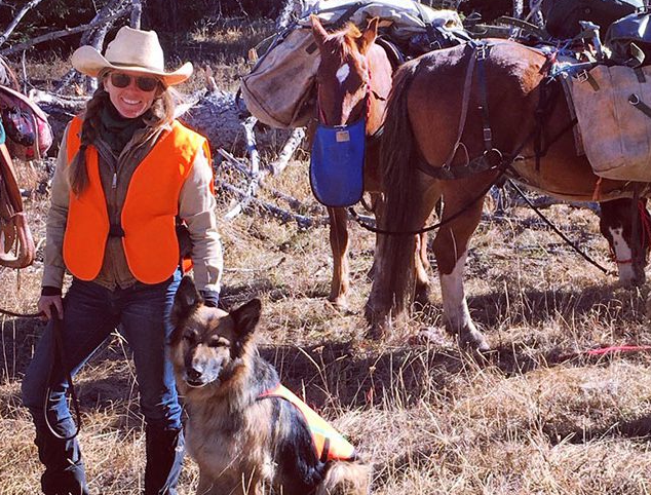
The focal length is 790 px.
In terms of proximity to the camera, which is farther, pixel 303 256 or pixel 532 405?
pixel 303 256

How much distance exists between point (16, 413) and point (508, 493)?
2.97 m

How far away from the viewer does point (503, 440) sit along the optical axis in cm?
418

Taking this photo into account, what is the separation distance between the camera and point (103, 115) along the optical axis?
11.1ft

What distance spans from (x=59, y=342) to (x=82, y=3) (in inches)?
540

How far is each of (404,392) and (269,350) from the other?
50.1 inches

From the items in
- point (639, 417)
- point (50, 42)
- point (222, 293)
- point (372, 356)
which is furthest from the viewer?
point (50, 42)

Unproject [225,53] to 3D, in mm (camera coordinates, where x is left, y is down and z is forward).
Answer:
(2178, -4212, 17279)

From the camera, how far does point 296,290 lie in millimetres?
6940

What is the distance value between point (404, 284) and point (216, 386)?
2614 millimetres

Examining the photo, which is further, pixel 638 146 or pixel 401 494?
pixel 638 146

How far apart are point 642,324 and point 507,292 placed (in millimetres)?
1137

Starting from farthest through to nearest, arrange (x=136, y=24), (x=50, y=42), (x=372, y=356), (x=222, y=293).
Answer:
(x=50, y=42)
(x=136, y=24)
(x=222, y=293)
(x=372, y=356)

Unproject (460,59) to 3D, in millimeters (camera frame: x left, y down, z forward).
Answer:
(-954, -1331, 5578)

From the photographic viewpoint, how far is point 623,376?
4.96 meters

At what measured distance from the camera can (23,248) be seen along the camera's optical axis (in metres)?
5.17

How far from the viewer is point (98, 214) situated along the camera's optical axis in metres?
3.32

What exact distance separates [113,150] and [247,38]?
53.6 feet

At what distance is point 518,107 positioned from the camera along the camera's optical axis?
543 cm

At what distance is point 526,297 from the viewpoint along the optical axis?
6.40 metres

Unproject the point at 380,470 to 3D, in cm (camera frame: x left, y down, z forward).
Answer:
(-28, 115, 405)

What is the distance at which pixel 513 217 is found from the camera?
8672mm

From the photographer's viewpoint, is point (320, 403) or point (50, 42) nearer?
point (320, 403)
